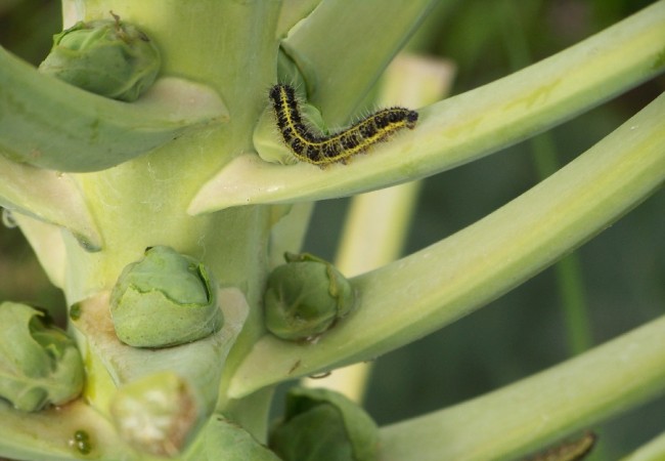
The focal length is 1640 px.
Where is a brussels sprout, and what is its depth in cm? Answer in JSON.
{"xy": [104, 58], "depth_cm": 35.1}
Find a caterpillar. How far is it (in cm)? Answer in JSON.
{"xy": [339, 139], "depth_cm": 37.9}
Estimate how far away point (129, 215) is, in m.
0.38
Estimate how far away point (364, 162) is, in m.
0.36
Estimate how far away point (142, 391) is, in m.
0.30
